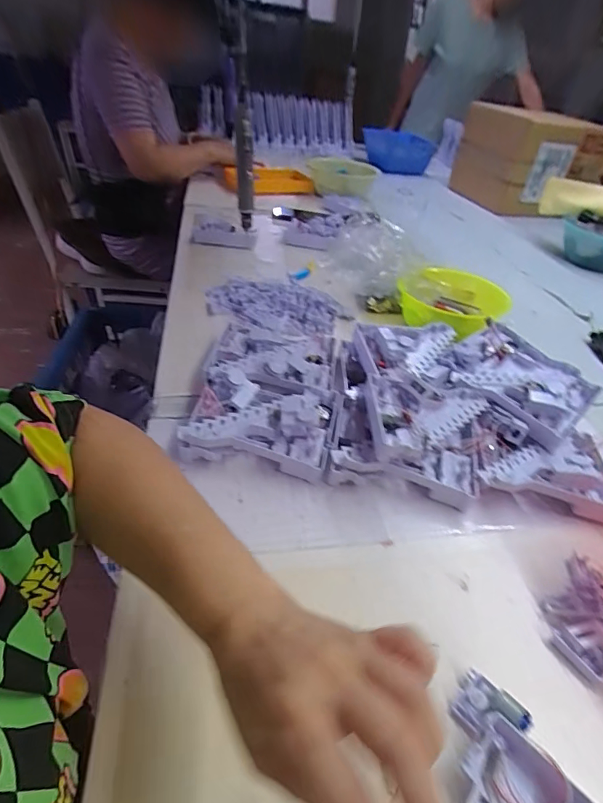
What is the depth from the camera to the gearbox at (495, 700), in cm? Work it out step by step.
Edge pixels: (463, 675), (525, 732)
True span across the line of sight ≈ 6.3 cm
Apparent span = sqrt((525 - 463)^2 + (732 - 675)^2) = 84 px
Focal length ≈ 430 px
Distance from the camera = focal length * true span / apparent span = 430 * 6.3 / 84 = 32.2 cm
